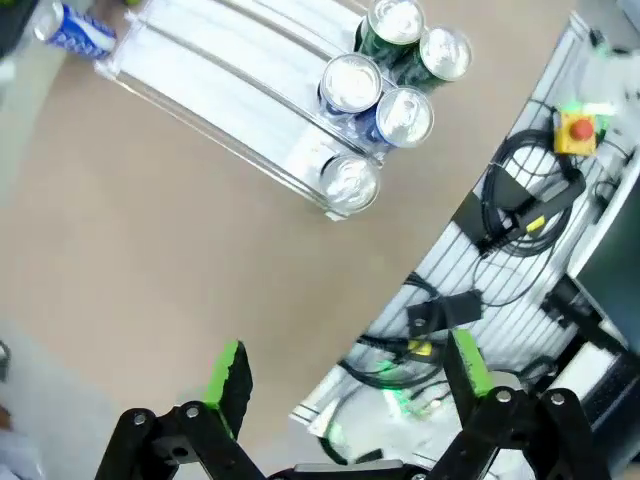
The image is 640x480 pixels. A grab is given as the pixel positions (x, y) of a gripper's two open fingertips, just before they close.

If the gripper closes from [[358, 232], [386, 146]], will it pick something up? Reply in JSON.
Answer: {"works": false, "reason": "blocked"}

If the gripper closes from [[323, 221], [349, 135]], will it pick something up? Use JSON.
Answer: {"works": true}

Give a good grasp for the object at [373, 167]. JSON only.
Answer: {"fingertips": [[321, 208], [373, 152]]}

